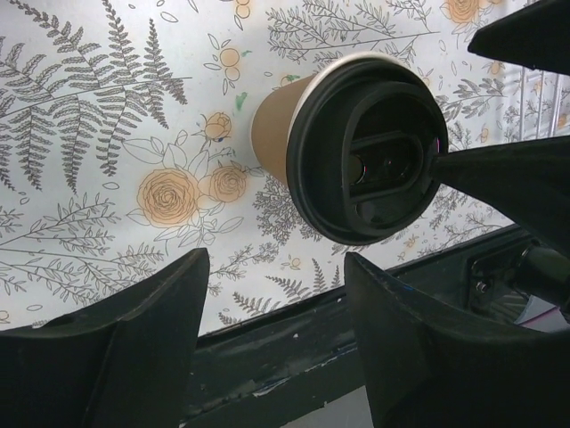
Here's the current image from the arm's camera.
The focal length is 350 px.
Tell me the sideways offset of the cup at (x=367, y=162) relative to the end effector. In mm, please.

41 mm to the right

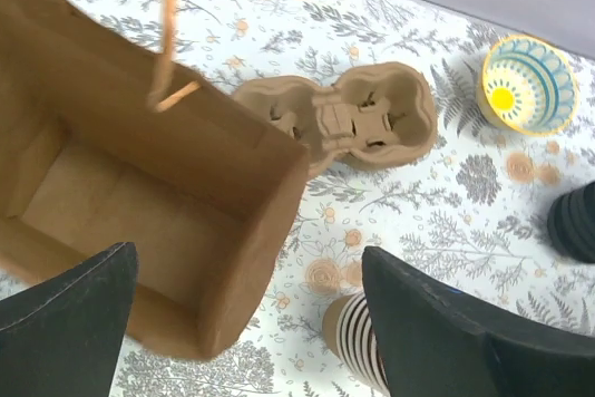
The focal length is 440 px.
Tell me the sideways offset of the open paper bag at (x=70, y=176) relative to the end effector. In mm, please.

185 mm to the left

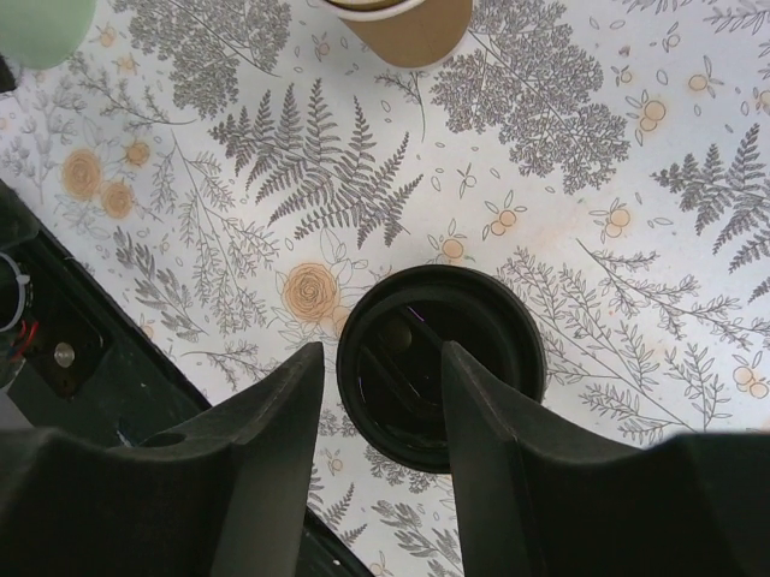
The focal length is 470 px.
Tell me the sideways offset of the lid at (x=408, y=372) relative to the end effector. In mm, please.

11 mm to the right

